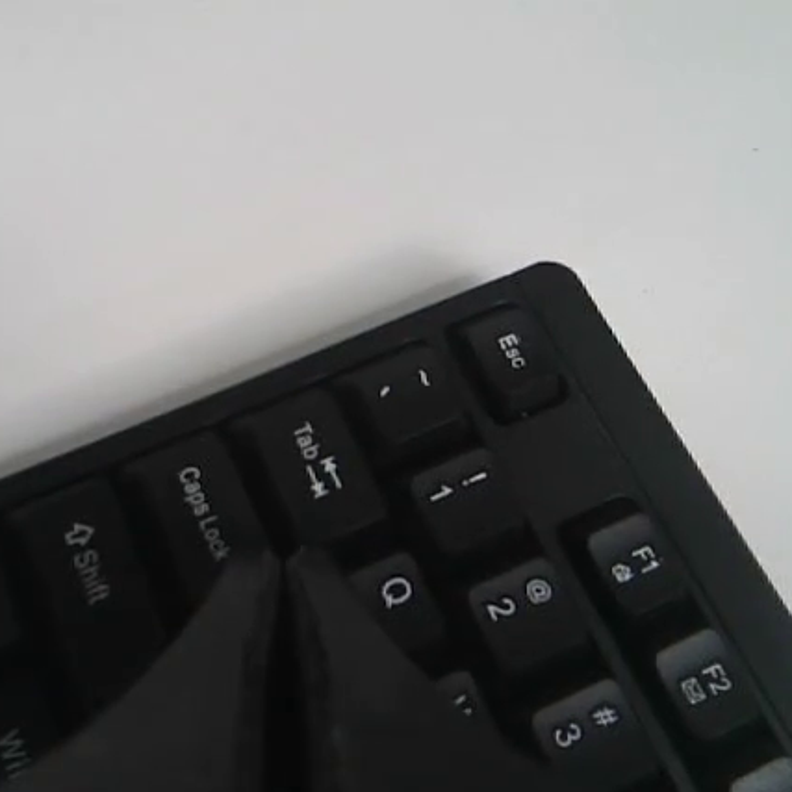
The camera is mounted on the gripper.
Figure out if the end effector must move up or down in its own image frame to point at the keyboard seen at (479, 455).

The gripper should go up.

